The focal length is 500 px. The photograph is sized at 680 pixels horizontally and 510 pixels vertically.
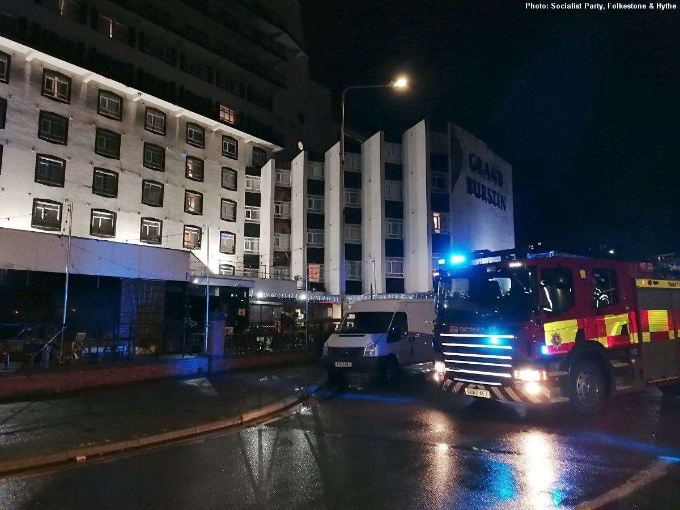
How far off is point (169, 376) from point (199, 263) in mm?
15971

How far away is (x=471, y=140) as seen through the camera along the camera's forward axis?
4262 cm

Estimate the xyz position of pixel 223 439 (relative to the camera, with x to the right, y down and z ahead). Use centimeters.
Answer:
(-192, 304, 820)

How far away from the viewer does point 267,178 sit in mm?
38438

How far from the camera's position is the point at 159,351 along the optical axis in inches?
597

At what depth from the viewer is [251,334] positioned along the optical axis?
18.2m

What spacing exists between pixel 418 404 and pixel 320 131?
142 feet

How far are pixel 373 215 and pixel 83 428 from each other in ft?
108

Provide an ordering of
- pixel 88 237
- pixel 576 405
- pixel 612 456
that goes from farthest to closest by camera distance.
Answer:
1. pixel 88 237
2. pixel 576 405
3. pixel 612 456

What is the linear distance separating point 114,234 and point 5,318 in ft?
25.0

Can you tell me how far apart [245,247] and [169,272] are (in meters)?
13.3

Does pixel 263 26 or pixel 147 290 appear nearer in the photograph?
pixel 147 290

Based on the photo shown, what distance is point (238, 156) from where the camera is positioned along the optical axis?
36.9 m

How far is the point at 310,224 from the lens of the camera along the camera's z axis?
4128 centimetres

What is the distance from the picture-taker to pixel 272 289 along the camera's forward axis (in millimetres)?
34188

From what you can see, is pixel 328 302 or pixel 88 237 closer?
pixel 88 237

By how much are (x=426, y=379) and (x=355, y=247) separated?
2624 cm

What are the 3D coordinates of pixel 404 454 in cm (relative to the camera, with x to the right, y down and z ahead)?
(90, 279, 697)

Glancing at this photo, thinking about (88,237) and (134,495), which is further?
(88,237)

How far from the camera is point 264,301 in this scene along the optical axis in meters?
34.1

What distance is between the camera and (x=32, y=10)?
26.2m

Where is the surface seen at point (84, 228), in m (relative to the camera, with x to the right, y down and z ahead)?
(-13.74, -1.42, 26.73)

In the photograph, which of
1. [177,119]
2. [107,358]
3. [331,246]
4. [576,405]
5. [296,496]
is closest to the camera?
[296,496]
